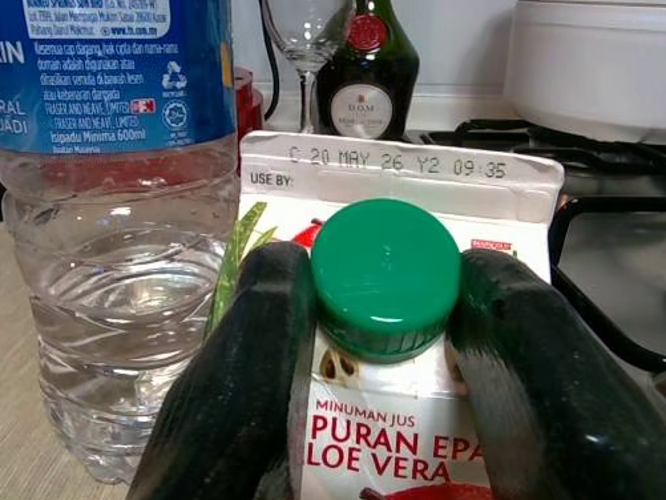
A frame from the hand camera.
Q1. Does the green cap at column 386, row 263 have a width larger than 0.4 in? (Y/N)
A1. Y.

